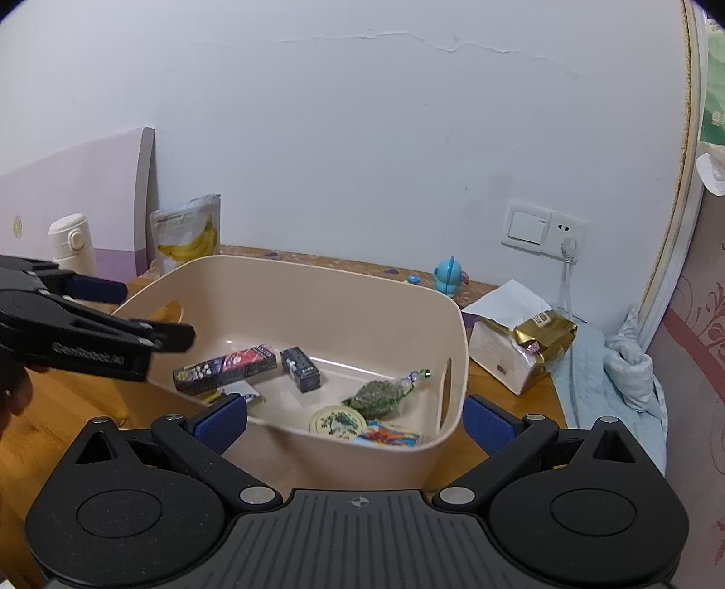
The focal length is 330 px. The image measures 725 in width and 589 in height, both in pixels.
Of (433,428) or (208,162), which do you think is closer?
(433,428)

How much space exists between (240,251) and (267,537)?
2.331ft

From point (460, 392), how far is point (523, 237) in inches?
19.88

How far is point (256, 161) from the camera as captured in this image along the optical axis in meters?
0.616

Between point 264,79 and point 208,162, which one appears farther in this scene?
point 208,162

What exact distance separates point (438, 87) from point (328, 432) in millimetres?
571

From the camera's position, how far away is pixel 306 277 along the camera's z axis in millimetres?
359

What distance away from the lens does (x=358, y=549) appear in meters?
0.045

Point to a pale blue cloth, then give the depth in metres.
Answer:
(603,378), 0.475 metres

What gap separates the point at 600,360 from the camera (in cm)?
46.1

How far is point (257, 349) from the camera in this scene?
1.155ft

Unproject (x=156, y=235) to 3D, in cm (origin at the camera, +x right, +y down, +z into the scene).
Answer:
(-31.6, -13.0, 45.0)

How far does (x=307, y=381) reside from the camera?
0.350 m

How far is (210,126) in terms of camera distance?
0.587 meters

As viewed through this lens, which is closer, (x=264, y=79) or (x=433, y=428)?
(x=433, y=428)

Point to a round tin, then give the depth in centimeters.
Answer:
(337, 422), 30.0 centimeters

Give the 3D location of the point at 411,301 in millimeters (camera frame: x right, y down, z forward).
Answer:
(53, -18, 341)

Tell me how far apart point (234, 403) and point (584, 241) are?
27.40 inches

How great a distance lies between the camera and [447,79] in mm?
474
